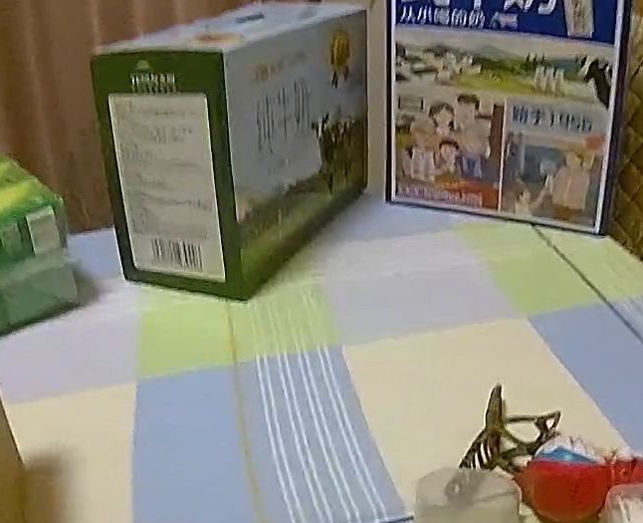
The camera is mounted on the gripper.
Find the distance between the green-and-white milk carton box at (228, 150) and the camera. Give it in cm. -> 54.1cm
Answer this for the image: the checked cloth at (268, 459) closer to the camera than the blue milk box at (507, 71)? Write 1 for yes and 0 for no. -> 1
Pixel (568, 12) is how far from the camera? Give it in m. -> 0.613m
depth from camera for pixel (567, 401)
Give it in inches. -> 18.0in
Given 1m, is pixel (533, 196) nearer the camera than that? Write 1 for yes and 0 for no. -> 1
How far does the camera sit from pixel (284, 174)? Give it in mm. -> 627mm
